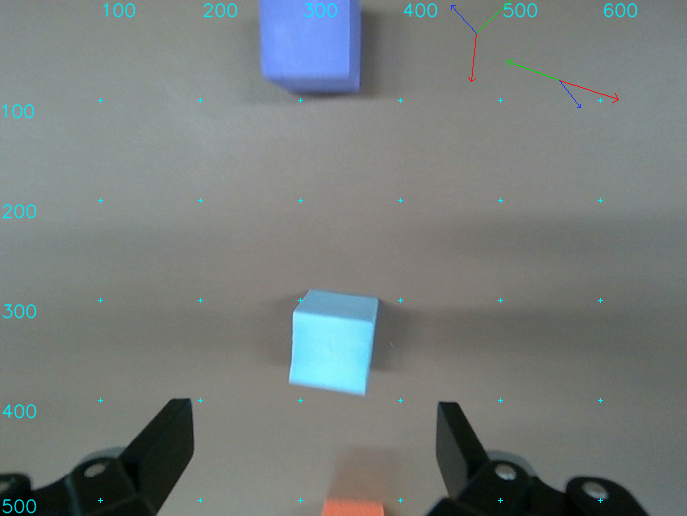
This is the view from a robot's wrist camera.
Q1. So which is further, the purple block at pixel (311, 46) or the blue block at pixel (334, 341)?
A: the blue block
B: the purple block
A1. A

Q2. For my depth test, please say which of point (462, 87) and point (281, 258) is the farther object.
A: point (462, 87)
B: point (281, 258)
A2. B

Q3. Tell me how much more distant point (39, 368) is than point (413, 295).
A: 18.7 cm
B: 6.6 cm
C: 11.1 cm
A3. B

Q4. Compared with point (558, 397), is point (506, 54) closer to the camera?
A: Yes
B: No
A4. A

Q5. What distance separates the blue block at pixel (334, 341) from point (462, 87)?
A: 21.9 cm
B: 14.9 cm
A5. A

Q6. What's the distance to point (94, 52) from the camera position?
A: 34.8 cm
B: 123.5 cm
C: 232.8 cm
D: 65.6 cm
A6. A

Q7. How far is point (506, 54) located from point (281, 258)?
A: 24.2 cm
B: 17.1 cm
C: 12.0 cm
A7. A

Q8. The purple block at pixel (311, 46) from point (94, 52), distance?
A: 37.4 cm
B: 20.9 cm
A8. B

